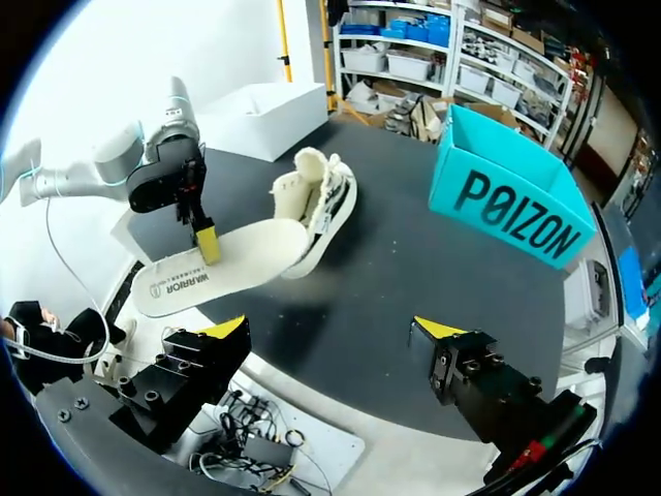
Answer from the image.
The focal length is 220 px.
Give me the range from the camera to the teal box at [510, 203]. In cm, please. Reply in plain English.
The camera is separated from the teal box at [510, 203] by 29.5 cm.
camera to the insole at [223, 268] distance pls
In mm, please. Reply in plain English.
The insole at [223, 268] appears at a camera distance of 223 mm.
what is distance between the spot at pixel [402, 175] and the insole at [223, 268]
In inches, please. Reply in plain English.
Measured point to point, the spot at pixel [402, 175] and the insole at [223, 268] are 17.0 in apart.
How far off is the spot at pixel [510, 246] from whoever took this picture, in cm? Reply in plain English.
The spot at pixel [510, 246] has a depth from the camera of 35.4 cm.
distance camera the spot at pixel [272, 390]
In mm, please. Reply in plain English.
The depth of the spot at pixel [272, 390] is 798 mm.
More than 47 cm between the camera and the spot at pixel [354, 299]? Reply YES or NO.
NO
